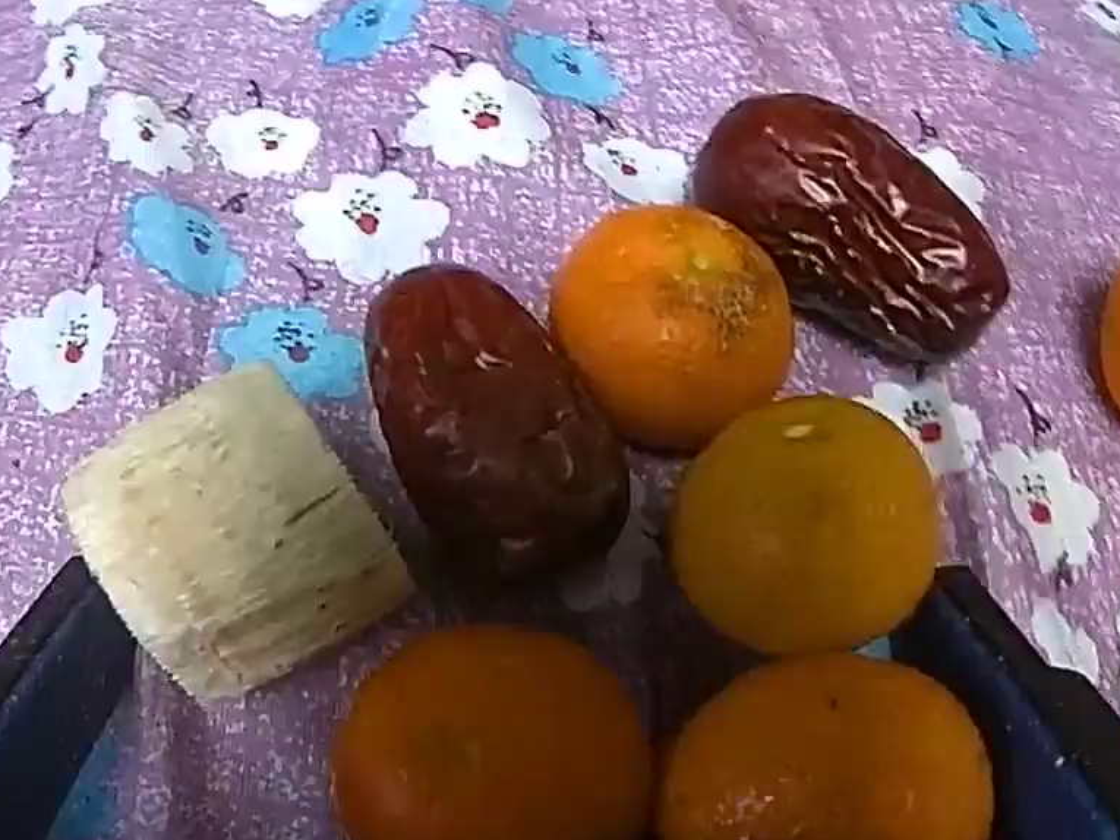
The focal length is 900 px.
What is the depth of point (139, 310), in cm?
13.7
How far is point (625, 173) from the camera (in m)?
0.154
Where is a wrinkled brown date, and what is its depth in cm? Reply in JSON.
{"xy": [861, 229], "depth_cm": 11.9}
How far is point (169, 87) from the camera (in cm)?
16.6
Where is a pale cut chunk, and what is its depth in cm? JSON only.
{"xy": [227, 533], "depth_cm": 8.8}
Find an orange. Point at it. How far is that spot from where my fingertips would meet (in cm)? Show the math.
Where the fingertips would meet: pixel (519, 542), depth ≈ 13.1 cm
Orange: pixel (674, 315), depth ≈ 11.0 cm
Forward = object depth − fingertip depth = 11.0 − 13.1 = -2.1 cm
Right of the fingertips ≈ 1.9 cm
Down from the fingertips ≈ -3.4 cm
Distance = √(forward² + right² + down²) = √((-2.1)² + 1.9² + (-3.4)²) = 4.4 cm
